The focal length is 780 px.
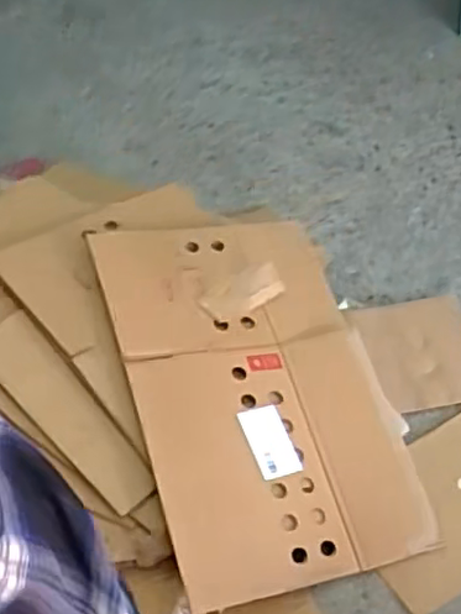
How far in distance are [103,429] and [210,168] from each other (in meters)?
0.94

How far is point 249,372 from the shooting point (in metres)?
1.37

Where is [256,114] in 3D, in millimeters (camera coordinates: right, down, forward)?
(71, -511, 2159)

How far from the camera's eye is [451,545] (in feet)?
4.12

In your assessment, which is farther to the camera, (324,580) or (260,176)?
(260,176)

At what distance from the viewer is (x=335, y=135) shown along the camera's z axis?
2075 millimetres

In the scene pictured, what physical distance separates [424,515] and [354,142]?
1081 mm

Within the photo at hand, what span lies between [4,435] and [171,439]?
935 mm

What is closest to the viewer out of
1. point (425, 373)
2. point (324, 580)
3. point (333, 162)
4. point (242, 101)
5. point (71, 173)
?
point (324, 580)

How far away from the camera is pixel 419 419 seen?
141.3 cm

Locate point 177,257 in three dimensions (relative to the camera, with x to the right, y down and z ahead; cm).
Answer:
(-10.0, -9.1, 149.1)

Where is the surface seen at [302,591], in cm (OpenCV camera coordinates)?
(11.4, 45.1, 118.7)

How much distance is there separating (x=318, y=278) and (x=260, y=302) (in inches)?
4.83

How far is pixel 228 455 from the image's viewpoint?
129.7 cm

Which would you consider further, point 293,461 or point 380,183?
point 380,183

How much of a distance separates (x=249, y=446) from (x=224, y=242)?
42.3 centimetres

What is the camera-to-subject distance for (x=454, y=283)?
1.66 meters

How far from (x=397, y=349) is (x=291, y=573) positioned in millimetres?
530

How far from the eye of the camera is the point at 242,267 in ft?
4.87

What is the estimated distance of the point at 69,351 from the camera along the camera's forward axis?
137.5cm

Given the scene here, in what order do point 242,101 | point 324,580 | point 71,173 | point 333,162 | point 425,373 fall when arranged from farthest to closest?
point 242,101, point 333,162, point 71,173, point 425,373, point 324,580

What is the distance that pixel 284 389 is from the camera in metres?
1.36

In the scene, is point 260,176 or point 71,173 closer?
point 71,173
